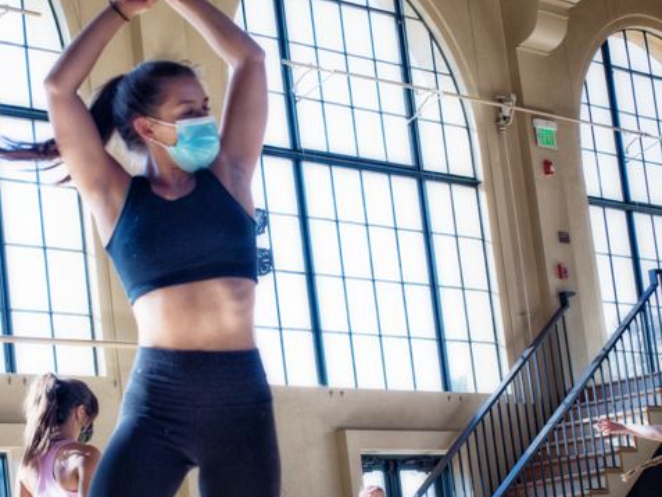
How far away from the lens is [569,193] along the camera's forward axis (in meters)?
13.4

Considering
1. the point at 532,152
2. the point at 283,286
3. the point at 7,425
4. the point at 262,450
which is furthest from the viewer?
the point at 532,152

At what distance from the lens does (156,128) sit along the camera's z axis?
2.68 metres

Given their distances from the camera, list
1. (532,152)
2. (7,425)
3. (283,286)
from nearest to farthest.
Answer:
(7,425)
(283,286)
(532,152)

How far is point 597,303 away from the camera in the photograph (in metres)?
13.3

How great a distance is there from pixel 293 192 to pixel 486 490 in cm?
285

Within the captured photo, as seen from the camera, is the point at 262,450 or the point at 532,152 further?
the point at 532,152

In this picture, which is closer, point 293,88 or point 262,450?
point 262,450

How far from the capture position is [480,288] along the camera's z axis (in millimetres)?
12487

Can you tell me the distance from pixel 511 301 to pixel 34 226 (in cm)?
462

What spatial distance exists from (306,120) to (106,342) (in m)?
3.10

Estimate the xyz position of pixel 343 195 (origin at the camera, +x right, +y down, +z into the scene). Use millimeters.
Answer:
(98, -433, 11686)

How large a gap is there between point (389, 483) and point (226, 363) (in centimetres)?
894

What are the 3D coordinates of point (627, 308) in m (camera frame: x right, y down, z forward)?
(2.85, 0.59, 14.00)

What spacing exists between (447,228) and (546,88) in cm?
197

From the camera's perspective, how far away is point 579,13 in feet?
47.0

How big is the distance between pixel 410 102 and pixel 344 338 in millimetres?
2421

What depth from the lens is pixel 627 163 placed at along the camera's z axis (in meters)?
14.6

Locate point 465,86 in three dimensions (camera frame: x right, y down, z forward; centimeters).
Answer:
(118, -142, 1280)

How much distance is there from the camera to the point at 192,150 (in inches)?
103

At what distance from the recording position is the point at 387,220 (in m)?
12.0

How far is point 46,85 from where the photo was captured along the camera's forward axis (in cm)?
263
